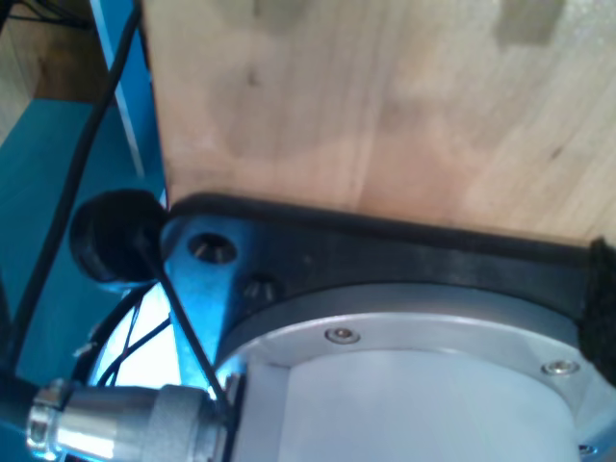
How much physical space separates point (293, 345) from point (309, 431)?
0.080 feet

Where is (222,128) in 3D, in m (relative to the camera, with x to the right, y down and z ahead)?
(-0.016, -0.020, 0.110)

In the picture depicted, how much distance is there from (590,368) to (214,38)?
107 millimetres

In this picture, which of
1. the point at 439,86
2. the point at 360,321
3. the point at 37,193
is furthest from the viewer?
the point at 37,193

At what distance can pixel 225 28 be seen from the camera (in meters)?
0.094

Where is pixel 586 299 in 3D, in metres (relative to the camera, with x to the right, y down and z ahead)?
(0.062, 0.014, 0.130)

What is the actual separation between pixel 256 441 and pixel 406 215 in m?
0.072

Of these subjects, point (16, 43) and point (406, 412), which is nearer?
point (406, 412)

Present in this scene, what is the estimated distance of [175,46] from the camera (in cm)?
9.8

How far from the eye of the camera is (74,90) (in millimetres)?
1257

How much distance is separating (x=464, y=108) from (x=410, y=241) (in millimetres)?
32

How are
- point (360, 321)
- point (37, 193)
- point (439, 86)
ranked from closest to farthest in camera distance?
point (439, 86), point (360, 321), point (37, 193)

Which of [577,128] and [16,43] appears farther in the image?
[16,43]

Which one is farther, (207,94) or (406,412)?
(406,412)

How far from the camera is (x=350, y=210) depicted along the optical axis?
0.123m

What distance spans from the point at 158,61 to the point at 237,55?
14 mm

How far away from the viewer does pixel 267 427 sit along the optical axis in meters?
0.152

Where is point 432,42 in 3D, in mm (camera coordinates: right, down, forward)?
(20, -30, 92)

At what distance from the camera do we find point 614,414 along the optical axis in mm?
150

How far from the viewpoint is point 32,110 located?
1.285m

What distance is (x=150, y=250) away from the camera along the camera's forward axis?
0.451 feet

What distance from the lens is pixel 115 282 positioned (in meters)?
0.137
